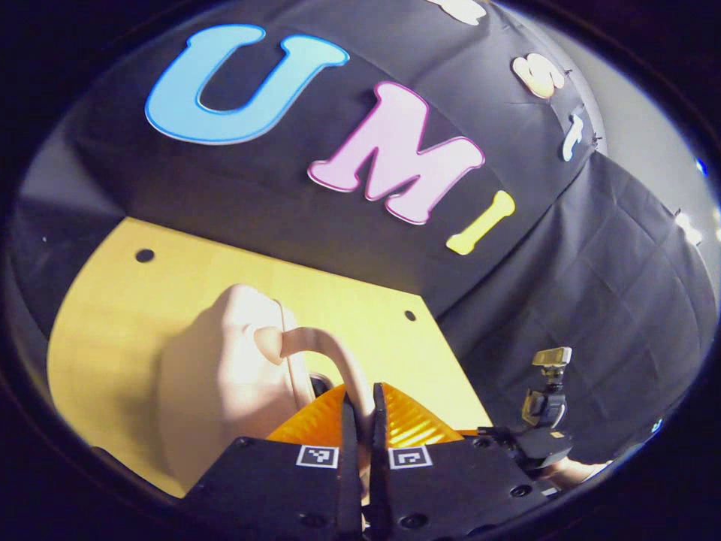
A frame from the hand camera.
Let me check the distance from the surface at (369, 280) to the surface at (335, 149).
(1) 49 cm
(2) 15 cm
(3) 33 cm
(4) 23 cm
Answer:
(1)
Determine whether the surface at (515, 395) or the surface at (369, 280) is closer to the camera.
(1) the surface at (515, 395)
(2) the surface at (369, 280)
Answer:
(2)
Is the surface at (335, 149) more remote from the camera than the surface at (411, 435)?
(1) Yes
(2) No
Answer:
(1)
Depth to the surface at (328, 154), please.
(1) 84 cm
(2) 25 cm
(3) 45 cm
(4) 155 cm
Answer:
(3)
